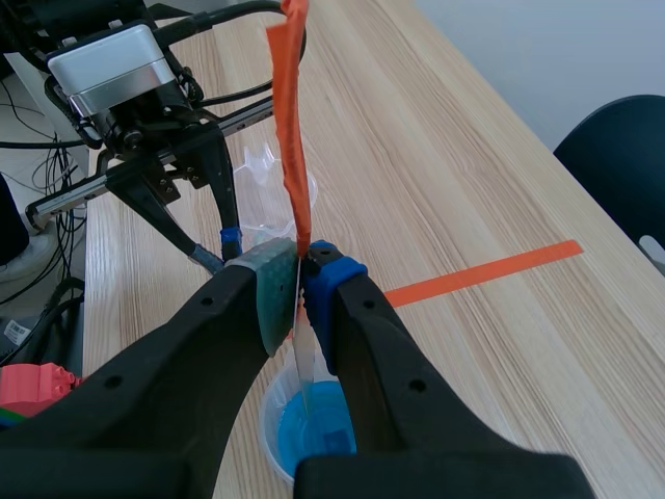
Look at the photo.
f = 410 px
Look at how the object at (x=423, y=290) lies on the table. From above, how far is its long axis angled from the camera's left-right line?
16 degrees
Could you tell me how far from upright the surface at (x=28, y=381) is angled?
72 degrees
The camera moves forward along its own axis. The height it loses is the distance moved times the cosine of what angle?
34 degrees
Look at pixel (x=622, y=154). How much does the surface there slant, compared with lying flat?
59 degrees
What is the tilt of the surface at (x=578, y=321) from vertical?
90 degrees
